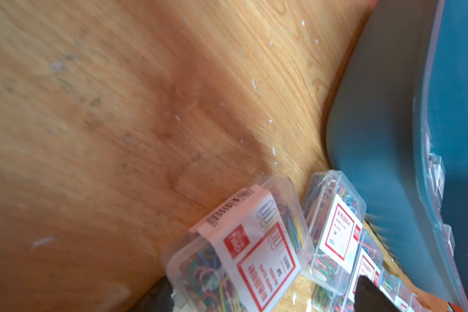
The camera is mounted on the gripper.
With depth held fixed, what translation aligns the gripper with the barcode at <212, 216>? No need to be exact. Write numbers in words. left two centimetres; up two centimetres
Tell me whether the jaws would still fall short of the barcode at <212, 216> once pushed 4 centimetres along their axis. no
